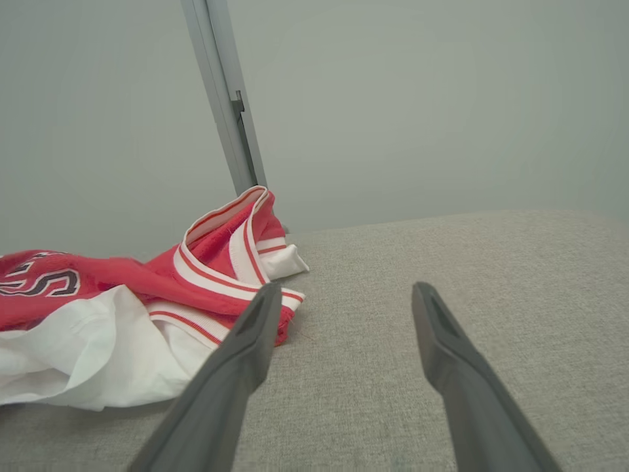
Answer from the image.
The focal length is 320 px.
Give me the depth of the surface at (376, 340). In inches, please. 8.1 in.
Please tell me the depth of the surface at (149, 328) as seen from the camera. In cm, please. 19.3 cm.
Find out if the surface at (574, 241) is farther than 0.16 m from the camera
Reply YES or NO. YES.
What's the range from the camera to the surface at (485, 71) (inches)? 21.5 in.
